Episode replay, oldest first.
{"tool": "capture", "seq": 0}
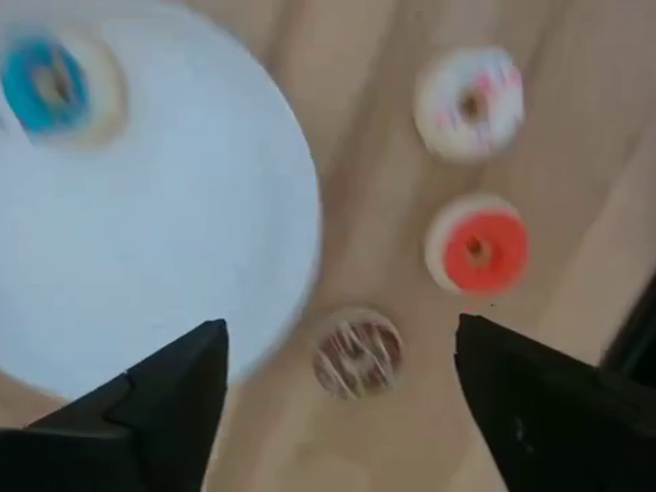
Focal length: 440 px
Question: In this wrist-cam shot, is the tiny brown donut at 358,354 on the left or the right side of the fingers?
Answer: right

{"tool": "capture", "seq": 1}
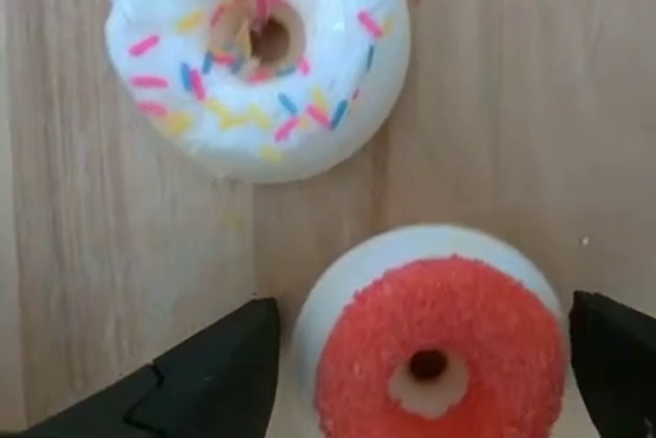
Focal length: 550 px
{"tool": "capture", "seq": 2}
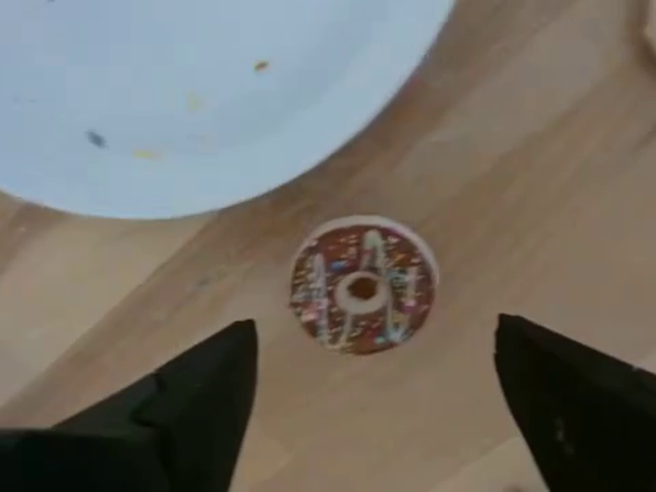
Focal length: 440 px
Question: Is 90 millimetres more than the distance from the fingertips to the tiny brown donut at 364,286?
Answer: yes

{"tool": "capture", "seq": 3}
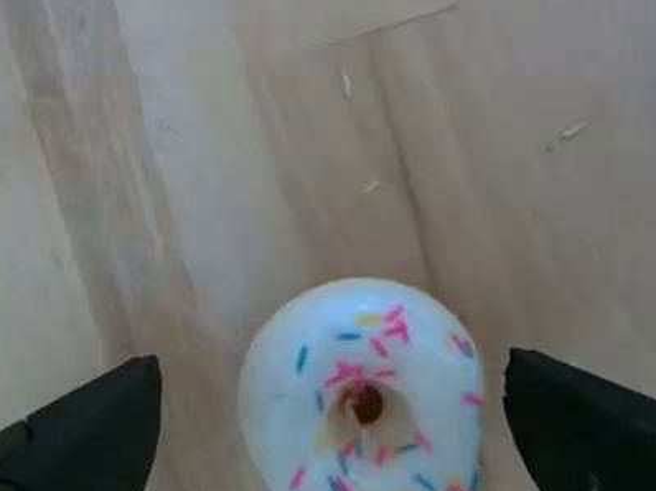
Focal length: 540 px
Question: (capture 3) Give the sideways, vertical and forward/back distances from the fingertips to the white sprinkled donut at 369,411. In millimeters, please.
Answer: right by 8 millimetres, then down by 7 millimetres, then back by 6 millimetres

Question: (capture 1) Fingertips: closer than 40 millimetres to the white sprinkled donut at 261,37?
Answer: no

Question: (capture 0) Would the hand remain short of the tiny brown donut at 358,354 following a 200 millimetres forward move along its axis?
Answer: no

